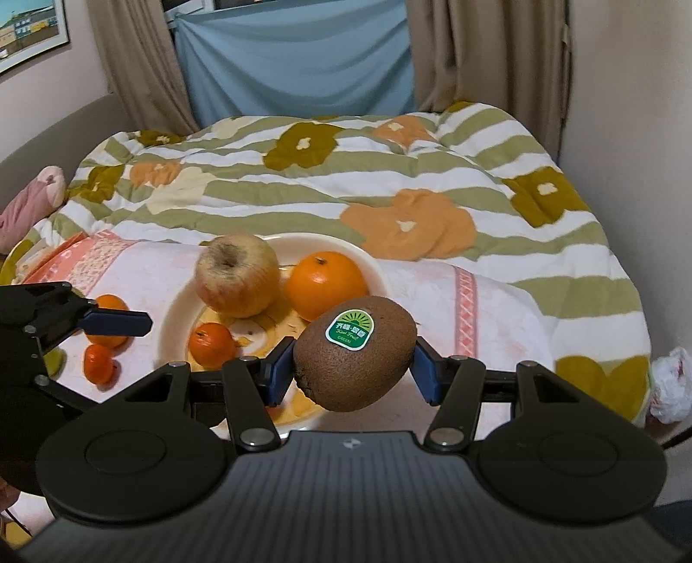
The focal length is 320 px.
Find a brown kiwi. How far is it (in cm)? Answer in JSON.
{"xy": [342, 380], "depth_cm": 11.4}
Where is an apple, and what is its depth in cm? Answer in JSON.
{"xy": [236, 270], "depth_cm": 23.6}
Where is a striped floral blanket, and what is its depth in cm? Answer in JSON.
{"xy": [459, 188], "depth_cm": 68.0}
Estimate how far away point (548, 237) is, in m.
0.550
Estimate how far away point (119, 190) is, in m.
0.922
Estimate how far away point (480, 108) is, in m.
0.887
